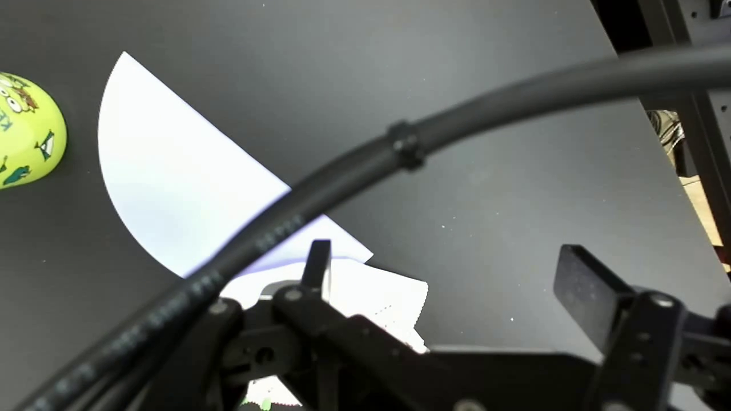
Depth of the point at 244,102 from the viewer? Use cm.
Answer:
34 cm.
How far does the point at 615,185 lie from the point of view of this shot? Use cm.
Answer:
40 cm.
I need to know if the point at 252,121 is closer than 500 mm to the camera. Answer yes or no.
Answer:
Yes.
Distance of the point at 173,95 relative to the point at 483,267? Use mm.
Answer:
308 mm.
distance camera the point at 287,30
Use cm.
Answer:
33 cm.
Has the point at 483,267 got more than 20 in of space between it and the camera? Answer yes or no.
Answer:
No.
